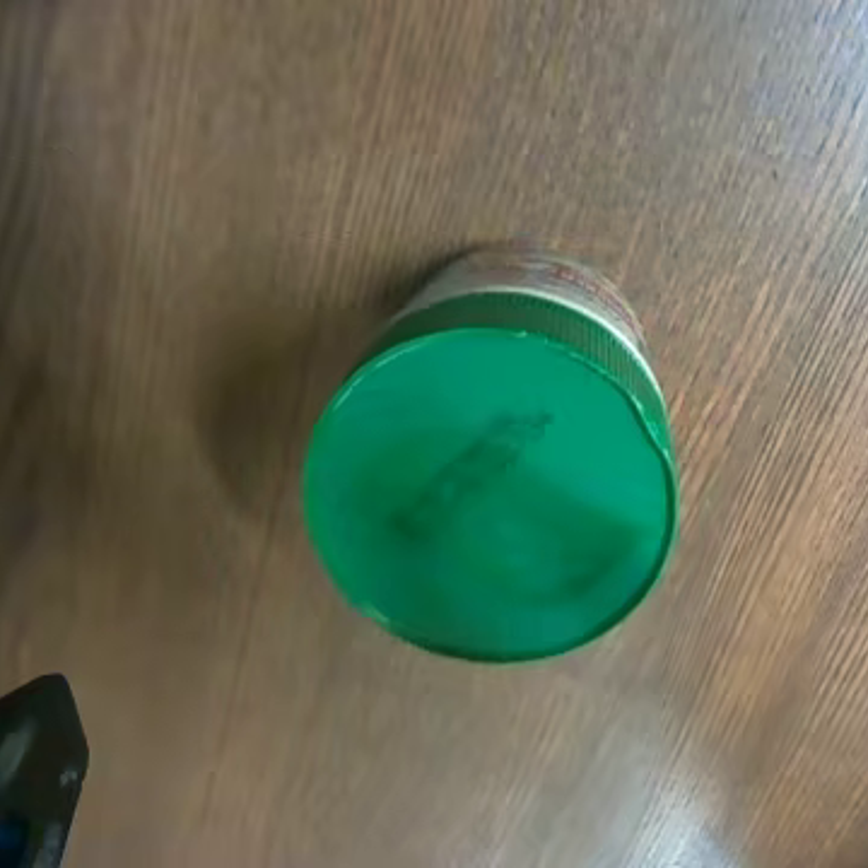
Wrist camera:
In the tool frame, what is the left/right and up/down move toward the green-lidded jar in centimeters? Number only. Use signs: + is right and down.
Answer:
[-0.1, -1.0]
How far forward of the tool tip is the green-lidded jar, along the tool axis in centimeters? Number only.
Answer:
4.7
